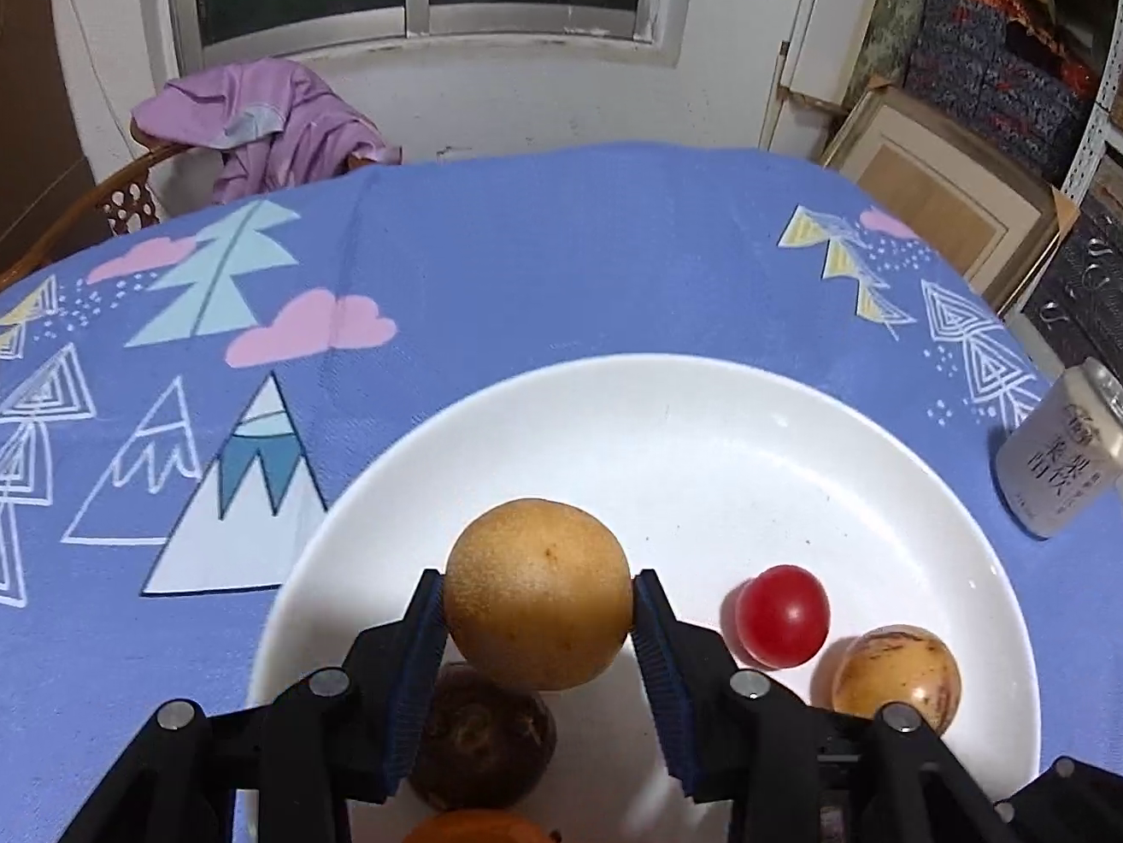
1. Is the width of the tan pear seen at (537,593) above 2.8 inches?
No
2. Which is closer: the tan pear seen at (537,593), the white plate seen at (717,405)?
The tan pear is in front.
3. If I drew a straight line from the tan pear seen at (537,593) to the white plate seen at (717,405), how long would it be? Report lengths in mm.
I get 119 millimeters.
